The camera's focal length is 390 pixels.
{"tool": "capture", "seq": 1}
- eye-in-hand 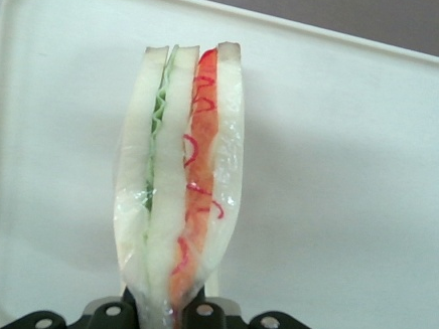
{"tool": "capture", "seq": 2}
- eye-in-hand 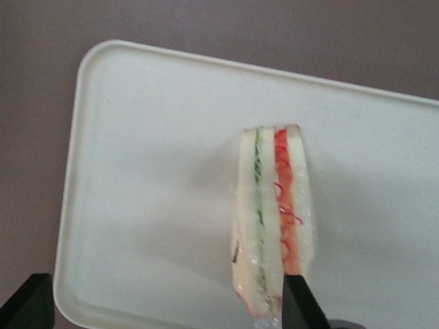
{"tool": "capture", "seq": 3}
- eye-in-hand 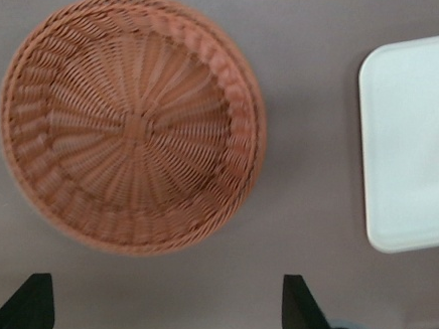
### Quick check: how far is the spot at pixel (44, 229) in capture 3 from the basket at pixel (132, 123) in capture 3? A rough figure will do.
20 centimeters

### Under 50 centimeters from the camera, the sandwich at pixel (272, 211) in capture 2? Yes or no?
yes

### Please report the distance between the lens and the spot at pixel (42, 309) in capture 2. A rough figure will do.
14 centimeters

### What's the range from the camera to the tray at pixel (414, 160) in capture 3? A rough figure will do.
50 centimeters

